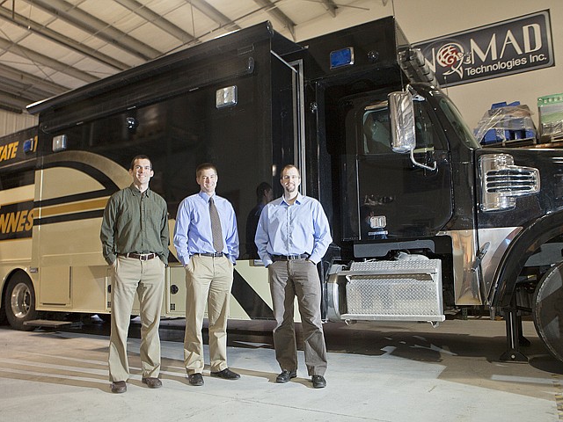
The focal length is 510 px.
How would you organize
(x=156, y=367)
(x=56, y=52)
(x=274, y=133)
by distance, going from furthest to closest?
(x=56, y=52) > (x=274, y=133) > (x=156, y=367)

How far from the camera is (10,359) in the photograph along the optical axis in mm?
5084

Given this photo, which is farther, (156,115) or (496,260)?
(156,115)

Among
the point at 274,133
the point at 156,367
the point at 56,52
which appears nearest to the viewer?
the point at 156,367

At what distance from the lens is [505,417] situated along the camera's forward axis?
9.20ft

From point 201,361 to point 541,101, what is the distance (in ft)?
18.9

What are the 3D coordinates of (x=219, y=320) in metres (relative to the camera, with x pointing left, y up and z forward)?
(0.48, -0.85, 3.93)

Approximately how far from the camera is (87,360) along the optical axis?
4875mm

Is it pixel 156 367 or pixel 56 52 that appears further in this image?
pixel 56 52

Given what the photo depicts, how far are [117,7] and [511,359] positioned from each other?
32.4ft

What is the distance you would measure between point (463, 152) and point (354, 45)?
52.7 inches

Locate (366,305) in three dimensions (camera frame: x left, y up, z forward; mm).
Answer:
(-713, -794, 4253)

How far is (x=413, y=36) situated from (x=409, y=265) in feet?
21.5

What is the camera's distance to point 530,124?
6951 mm

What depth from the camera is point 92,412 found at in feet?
10.1

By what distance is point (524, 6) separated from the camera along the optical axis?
27.2ft

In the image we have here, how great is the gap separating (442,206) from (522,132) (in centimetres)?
343

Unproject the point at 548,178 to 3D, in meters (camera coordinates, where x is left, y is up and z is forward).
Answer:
(-2.16, 0.26, 4.08)

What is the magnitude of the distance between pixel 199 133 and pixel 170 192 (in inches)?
26.7

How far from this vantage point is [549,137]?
666 centimetres

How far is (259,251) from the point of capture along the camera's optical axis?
3.93 m

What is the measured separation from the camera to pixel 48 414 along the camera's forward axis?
308 centimetres

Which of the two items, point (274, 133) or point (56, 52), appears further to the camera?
point (56, 52)
